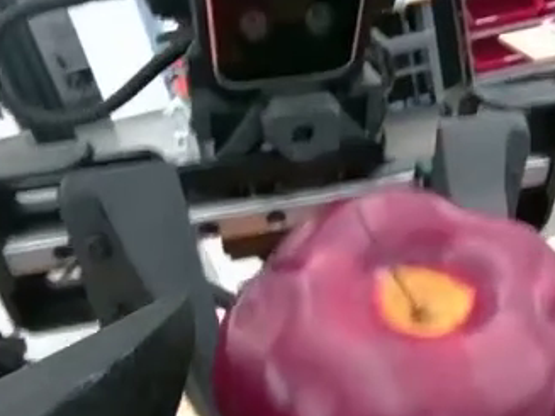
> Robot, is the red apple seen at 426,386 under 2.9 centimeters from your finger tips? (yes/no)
no
